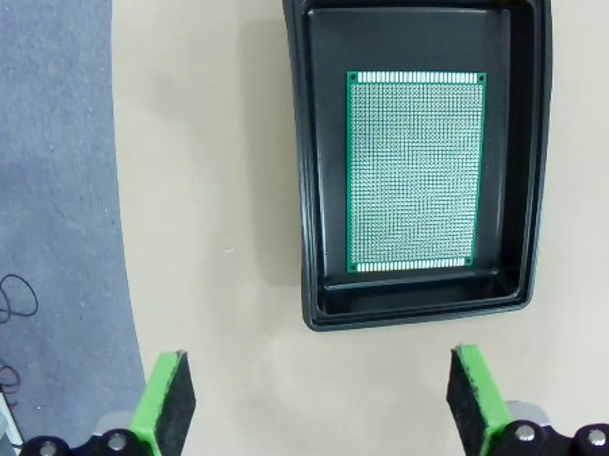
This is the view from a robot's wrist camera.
### Checking: how far is pixel (124,100) from pixel (188,78) (cm)? No need to be exact.
Roughly 4 centimeters.

### Give the depth of pixel (124,100) relative to the camera. Answer in cm. No need to be exact.
It's roughly 25 centimeters from the lens.

### What's nearer the camera in this picture, pixel (473,275) or pixel (37,89)?
Pixel (473,275) is in front.

